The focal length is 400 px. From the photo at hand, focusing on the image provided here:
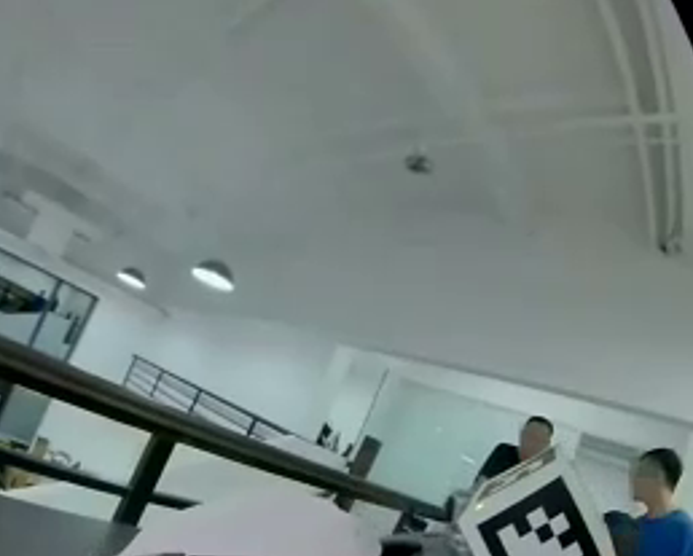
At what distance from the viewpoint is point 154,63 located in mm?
3297

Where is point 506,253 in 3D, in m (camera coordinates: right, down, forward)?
(1.601, -0.261, 4.331)

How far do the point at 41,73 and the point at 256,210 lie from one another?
2.931 m

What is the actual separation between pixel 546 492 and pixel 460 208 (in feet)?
14.105

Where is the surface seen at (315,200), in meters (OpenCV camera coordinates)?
(-0.323, -0.878, 4.716)

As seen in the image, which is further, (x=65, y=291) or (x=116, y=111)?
(x=65, y=291)

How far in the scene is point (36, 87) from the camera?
3431mm

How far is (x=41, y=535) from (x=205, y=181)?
185.74 inches

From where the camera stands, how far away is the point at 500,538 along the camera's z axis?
0.194m

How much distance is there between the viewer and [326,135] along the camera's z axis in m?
3.879

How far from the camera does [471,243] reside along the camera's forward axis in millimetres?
4526

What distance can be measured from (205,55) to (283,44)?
0.695 meters

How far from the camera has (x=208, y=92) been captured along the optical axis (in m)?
3.584

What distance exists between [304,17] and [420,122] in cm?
122.3

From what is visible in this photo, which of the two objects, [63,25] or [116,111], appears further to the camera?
[116,111]

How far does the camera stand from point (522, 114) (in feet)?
10.313

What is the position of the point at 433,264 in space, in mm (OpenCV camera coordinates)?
(925, -148, 4607)

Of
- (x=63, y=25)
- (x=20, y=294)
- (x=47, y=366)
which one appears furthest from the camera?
(x=20, y=294)

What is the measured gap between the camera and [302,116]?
373.7cm

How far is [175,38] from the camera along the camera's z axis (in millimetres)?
3087

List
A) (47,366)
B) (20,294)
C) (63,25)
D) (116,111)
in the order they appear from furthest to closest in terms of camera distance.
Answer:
(20,294) > (116,111) > (63,25) > (47,366)

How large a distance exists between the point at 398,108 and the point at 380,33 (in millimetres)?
676

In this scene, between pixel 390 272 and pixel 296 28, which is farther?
pixel 390 272
